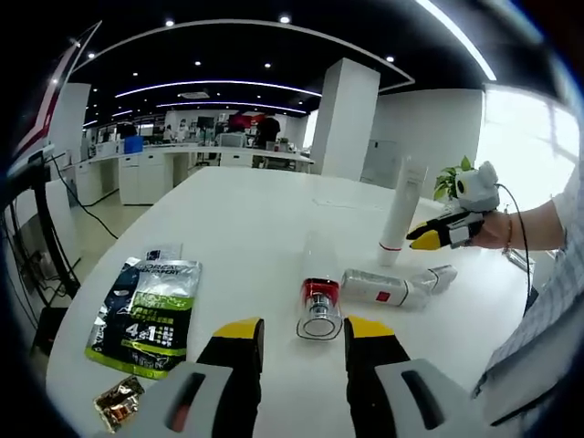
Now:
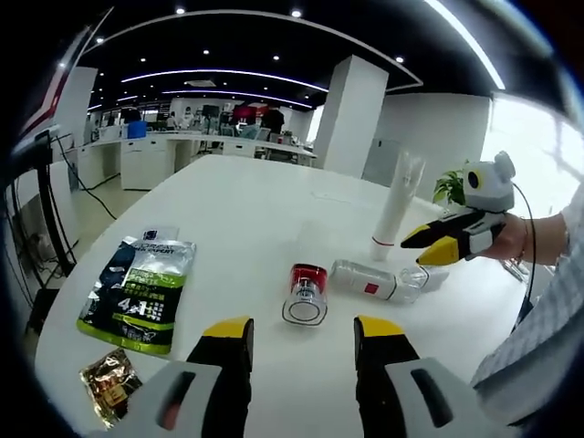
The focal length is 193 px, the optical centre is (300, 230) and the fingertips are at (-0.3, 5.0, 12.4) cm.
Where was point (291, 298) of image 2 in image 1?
[305, 315]
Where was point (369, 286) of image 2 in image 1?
[380, 295]
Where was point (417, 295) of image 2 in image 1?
[428, 298]
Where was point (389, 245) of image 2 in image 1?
[396, 249]
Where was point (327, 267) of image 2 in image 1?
[338, 280]
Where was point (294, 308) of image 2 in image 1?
[308, 325]
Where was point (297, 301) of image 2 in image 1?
[312, 318]
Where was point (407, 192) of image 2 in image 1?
[413, 197]
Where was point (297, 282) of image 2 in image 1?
[309, 297]
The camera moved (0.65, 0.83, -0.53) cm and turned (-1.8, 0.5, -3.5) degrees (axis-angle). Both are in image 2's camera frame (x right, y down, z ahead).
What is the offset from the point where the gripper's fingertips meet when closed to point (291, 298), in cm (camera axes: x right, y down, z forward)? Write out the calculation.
Same point in image 1: (305, 315)
Lens distortion: too large to triangulate
Depth by eye ≈ 15.9 cm
Right of the camera ≈ -0.8 cm
Down from the camera ≈ 5.9 cm
From the fingertips = (right, down, depth) - fingertips = (-0.8, 5.9, 15.9) - (-0.3, 5.0, 12.4) = (-0.5, 0.9, 3.5) cm
Would the fingertips close on that exact spot? no
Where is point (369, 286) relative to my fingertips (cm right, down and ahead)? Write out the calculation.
Same point in image 1: (380, 295)
Lens distortion: small
Corrected for the turn = (380, 295) rotated by (1.8, -0.5, 3.5) degrees = (373, 293)
Disparity in y = 293 - 286 = 7 px, too small to triangulate
Depth by eye ≈ 21.5 cm
Right of the camera ≈ 8.2 cm
Down from the camera ≈ 6.8 cm
From the fingertips = (right, down, depth) - fingertips = (8.2, 6.8, 21.5) - (-0.3, 5.0, 12.4) = (8.5, 1.8, 9.1) cm
Would the fingertips close on that exact spot? no
